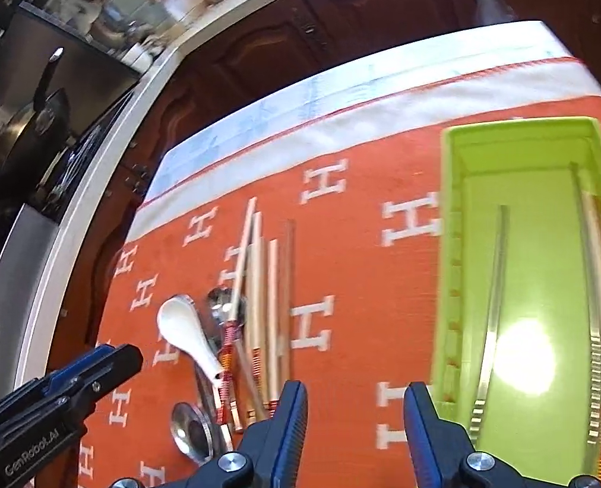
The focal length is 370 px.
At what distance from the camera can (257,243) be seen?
357 millimetres

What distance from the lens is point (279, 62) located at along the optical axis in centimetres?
88.3

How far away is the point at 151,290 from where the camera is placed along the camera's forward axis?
1.438 feet

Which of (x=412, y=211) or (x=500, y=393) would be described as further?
(x=412, y=211)

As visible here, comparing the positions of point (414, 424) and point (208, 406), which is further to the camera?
point (208, 406)

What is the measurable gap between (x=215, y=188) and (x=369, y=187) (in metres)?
0.229

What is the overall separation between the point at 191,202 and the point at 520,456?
0.468m

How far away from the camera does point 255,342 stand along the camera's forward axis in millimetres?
293

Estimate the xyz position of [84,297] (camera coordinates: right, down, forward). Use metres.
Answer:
(-0.373, 0.073, 0.542)

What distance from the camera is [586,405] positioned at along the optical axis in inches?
5.62

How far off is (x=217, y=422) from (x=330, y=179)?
0.245m

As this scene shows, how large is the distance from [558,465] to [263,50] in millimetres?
988

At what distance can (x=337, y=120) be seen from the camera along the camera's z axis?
0.403 meters

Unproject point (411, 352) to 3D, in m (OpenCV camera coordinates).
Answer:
(0.072, 0.070, 0.223)

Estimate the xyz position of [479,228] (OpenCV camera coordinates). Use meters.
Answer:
(0.127, -0.015, 0.239)

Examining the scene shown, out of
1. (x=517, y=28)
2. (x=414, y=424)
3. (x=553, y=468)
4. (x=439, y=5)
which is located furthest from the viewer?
(x=439, y=5)

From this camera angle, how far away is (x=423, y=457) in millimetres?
74

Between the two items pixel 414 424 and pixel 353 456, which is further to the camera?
pixel 353 456

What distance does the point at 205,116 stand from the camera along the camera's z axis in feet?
3.039

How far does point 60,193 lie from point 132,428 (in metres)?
0.524

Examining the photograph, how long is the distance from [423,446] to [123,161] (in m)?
0.743

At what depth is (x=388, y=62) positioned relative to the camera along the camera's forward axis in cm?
43.3

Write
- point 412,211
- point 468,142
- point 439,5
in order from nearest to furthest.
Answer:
point 468,142
point 412,211
point 439,5
